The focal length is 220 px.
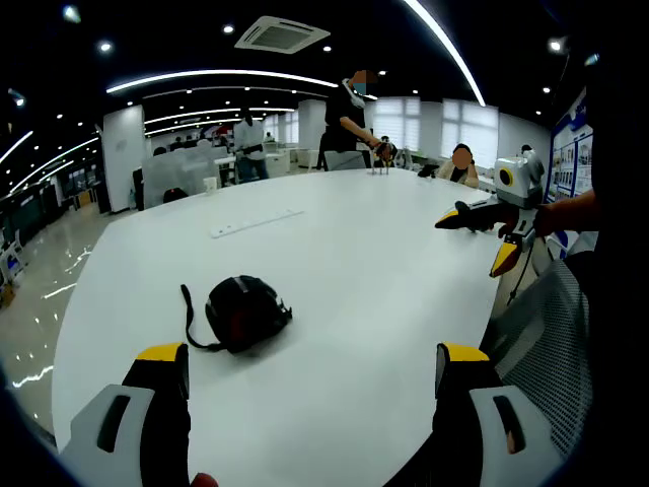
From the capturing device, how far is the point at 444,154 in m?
4.499

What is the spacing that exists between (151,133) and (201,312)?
701.9 cm

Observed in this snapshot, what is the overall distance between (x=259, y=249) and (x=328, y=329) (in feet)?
0.881

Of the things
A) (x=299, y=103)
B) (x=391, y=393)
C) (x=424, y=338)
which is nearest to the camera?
(x=391, y=393)

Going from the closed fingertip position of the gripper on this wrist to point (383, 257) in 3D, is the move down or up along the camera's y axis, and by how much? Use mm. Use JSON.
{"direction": "up", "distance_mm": 39}

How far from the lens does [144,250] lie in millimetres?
461

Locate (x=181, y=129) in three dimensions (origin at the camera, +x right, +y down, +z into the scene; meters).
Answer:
(-4.144, -3.544, 4.689)

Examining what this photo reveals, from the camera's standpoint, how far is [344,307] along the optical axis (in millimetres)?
318

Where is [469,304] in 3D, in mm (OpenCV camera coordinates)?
(263, 100, 301)

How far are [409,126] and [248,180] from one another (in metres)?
4.799

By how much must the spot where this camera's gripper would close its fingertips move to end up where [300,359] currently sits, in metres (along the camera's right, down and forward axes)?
(-0.027, 0.078, 0.122)

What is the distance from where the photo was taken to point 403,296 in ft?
1.100

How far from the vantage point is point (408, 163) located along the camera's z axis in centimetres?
378.6

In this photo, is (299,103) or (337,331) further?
(299,103)

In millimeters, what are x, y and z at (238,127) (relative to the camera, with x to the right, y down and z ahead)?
(-1174, -1751, 2603)

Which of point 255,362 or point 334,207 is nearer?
point 255,362

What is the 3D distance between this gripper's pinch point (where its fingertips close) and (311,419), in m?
0.130

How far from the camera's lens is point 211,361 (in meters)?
0.220

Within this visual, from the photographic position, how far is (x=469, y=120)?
11.848ft

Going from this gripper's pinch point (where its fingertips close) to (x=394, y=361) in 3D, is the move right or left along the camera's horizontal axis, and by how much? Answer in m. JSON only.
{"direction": "right", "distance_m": 0.090}

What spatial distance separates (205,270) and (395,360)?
38.1 centimetres

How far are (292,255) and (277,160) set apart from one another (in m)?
3.618

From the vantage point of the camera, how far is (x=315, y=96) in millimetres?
5488

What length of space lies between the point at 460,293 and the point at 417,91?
244.83 inches

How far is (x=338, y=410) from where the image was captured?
0.584ft

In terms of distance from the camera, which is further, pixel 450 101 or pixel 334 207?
pixel 450 101

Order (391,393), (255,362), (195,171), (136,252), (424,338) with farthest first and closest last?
(195,171) > (136,252) > (424,338) > (255,362) > (391,393)
